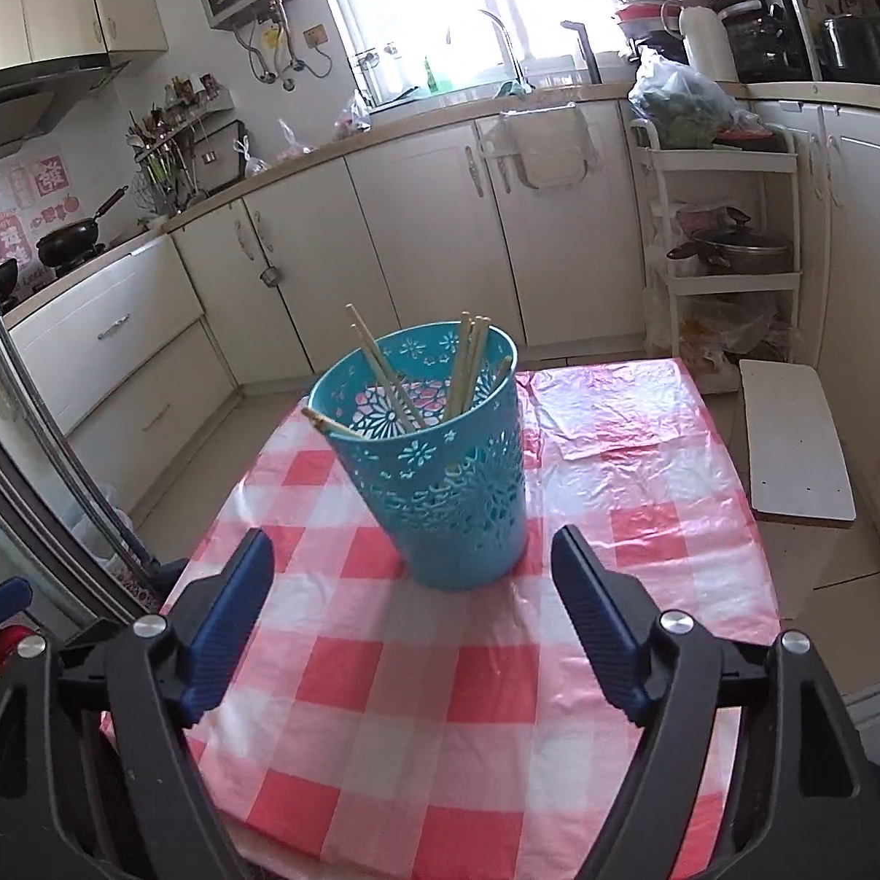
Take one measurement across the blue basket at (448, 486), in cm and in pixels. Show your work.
Physical span ≈ 19.1 cm
Edge pixels: (391, 334), (512, 566)
Span in pixels = √((512 - 391)² + (566 - 334)²) = 262 px
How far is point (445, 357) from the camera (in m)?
0.327
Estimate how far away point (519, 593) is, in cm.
29.7
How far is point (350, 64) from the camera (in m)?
1.304
